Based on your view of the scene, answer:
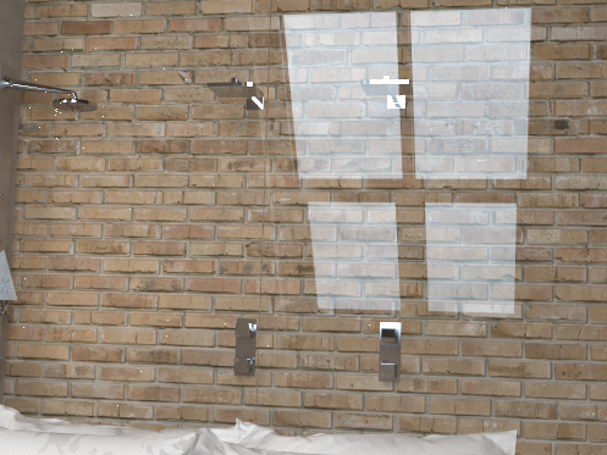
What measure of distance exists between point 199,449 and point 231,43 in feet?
4.55

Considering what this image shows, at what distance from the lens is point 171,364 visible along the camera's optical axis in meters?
3.64

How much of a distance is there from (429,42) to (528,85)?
357 millimetres

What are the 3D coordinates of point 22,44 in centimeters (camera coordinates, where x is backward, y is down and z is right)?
(-388, -66, -101)

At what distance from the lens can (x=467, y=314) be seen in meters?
3.48

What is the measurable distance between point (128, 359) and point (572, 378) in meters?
1.46

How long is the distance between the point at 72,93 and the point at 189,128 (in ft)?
1.49

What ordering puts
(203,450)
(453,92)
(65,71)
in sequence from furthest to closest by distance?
1. (65,71)
2. (453,92)
3. (203,450)

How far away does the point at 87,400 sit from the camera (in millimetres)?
3681

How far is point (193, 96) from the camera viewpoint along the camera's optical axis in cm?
374

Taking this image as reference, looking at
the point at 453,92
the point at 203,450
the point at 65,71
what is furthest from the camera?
the point at 65,71

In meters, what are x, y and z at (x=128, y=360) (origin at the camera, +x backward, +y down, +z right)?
(-3.67, 0.45, -0.60)

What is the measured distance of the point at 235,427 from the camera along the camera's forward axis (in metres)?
3.37

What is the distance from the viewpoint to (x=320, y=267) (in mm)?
3589

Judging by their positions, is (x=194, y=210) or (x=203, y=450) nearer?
(x=203, y=450)

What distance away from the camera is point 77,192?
149 inches

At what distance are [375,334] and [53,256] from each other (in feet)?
3.80

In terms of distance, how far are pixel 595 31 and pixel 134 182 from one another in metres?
1.61

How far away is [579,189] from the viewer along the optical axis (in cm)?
347

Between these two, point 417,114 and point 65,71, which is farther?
point 65,71

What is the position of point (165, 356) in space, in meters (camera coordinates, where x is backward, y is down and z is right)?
(-3.65, 0.44, -0.47)

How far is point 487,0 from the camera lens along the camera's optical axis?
3.59 metres
